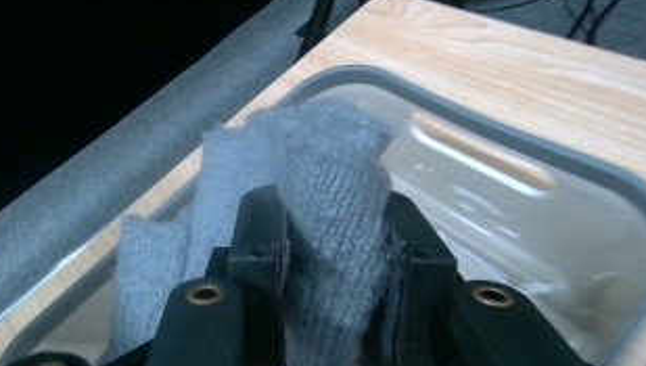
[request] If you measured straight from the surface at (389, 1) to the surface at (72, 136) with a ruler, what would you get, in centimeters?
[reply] 109.4cm
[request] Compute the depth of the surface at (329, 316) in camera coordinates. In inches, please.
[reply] 3.4in
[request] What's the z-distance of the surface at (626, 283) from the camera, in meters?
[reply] 0.205m
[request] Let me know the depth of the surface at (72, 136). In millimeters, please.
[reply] 1225mm
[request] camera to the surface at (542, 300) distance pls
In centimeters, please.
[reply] 25.2cm
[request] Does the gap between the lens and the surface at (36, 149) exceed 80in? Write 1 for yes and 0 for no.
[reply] 0
